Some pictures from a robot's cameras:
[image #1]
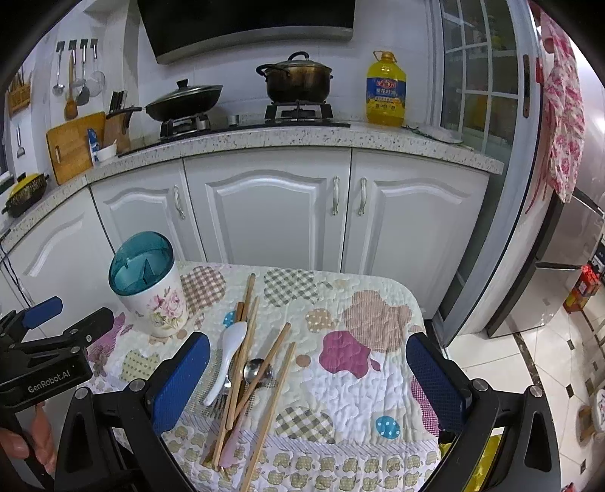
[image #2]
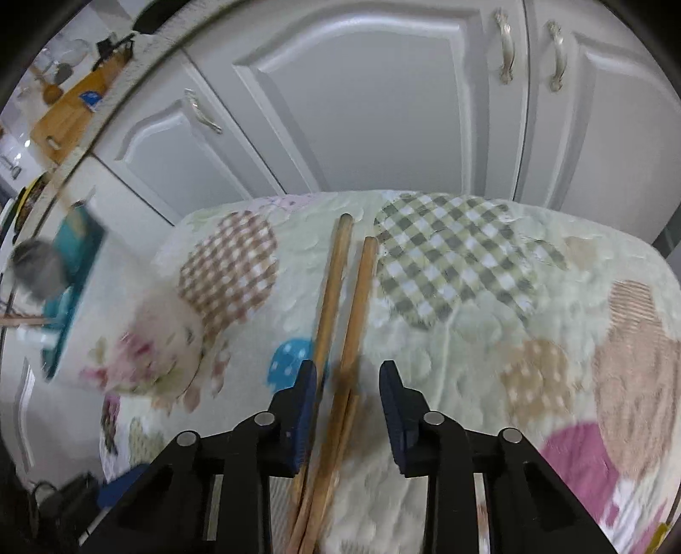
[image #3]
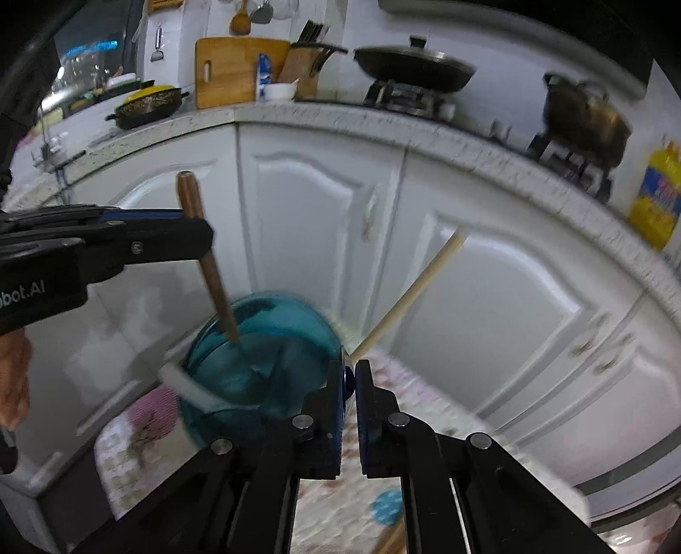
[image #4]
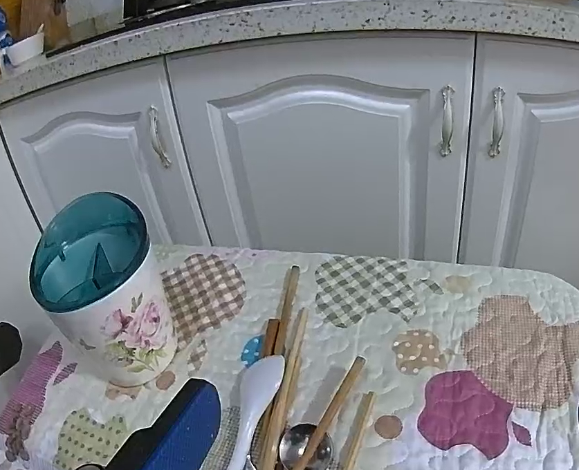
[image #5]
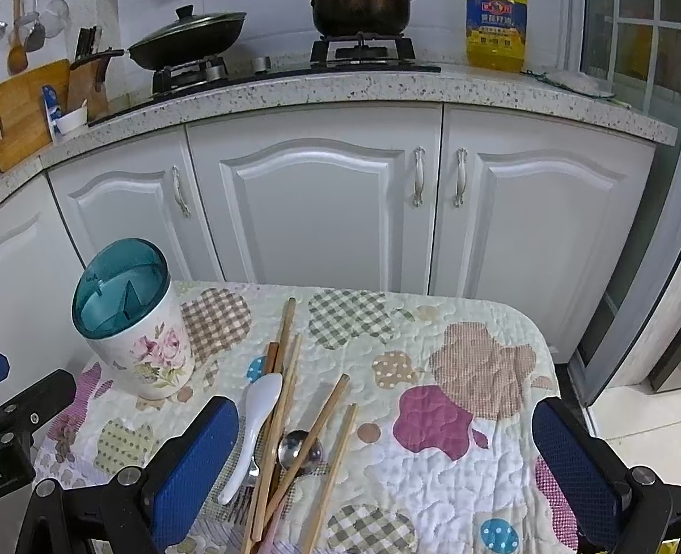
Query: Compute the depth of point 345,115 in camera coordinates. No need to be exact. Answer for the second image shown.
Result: Measured from the camera, point 345,115 is 12 inches away.
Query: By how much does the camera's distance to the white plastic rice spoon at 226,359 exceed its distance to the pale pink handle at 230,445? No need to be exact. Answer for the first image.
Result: From the camera, the white plastic rice spoon at 226,359 is more distant than the pale pink handle at 230,445 by 3 inches.
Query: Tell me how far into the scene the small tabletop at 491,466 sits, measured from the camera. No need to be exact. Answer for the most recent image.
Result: The distance from the camera to the small tabletop at 491,466 is 10 inches.
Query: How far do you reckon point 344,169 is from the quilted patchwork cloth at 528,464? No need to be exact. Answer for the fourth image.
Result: A straight line from point 344,169 to the quilted patchwork cloth at 528,464 would be 19 inches long.
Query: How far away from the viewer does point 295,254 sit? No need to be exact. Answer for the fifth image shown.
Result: Looking through the camera, point 295,254 is about 27 inches away.
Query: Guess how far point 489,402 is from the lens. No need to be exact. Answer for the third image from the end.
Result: The z-distance from the camera to point 489,402 is 20 inches.
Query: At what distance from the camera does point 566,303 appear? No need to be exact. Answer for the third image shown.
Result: The estimated depth of point 566,303 from the camera is 12 inches.
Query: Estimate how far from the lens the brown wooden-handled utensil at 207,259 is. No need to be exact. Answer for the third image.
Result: The distance between the lens and the brown wooden-handled utensil at 207,259 is 4 inches.
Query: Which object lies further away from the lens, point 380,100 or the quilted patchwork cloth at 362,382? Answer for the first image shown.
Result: Of point 380,100 and the quilted patchwork cloth at 362,382, the one with the larger depth is point 380,100.
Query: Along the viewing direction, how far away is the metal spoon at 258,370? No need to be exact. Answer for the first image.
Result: The picture puts the metal spoon at 258,370 at a depth of 11 inches.
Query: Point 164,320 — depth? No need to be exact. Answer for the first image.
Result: Point 164,320 appears at a camera distance of 12 inches.
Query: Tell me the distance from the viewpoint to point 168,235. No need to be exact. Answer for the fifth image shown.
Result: The distance from the camera to point 168,235 is 27 inches.
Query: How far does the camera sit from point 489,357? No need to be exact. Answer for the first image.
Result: Point 489,357 appears at a camera distance of 30 inches.
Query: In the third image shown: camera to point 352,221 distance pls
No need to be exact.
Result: Point 352,221 is at a depth of 19 inches.
